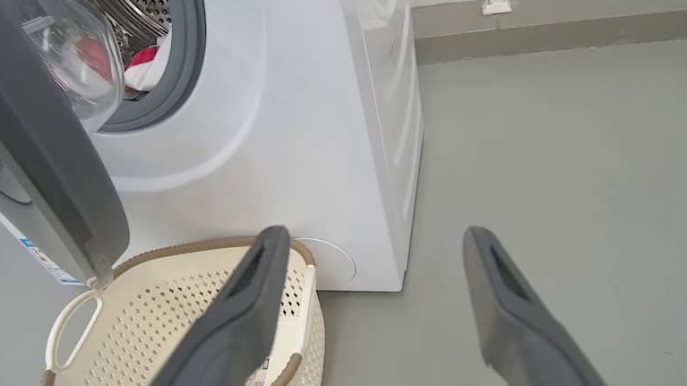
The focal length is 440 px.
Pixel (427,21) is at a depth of 49.5 inches.
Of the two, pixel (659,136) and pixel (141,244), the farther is pixel (659,136).
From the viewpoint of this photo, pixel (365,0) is 17.5 inches away.
